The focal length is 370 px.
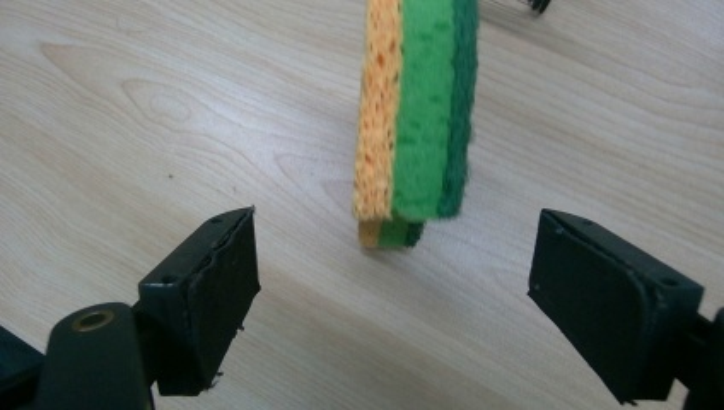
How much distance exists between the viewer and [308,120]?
0.191 meters

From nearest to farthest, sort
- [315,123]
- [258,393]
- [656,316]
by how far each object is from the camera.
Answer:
[656,316]
[258,393]
[315,123]

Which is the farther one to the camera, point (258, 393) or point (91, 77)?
point (91, 77)

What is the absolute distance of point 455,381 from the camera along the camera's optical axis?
6.34 inches

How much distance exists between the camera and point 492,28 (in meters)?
0.198

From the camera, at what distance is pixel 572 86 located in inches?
7.45

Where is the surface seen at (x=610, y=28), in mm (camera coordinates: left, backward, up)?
(-132, -195, 93)

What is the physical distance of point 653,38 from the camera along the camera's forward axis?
19.2cm

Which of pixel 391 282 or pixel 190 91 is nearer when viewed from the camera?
pixel 391 282

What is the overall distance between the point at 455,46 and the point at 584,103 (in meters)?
0.141

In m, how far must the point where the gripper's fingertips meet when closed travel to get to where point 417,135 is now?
0.038

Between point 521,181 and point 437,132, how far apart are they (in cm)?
11.6

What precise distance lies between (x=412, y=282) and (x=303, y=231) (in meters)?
0.057

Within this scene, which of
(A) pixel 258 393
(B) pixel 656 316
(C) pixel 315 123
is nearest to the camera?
(B) pixel 656 316

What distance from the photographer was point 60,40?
0.687ft

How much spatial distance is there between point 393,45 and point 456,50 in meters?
0.014

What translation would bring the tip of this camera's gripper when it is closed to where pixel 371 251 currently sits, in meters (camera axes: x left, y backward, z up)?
(0.004, -0.063, -0.016)

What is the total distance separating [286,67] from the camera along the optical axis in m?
0.198

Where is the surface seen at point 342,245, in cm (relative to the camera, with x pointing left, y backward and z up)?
(0.9, -17.6, -1.9)

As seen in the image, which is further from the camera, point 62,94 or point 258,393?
point 62,94

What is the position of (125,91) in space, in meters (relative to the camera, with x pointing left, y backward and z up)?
(0.128, -0.200, 0.061)

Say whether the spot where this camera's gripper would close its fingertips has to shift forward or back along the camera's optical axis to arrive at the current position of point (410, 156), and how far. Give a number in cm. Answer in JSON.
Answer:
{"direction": "back", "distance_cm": 3.0}

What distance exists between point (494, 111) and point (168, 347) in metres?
0.175

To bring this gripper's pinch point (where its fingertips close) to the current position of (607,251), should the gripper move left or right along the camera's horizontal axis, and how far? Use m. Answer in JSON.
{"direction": "right", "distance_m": 0.040}

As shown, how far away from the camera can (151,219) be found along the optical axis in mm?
184

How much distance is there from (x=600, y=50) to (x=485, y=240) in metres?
0.119

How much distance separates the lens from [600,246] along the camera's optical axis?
0.075 meters
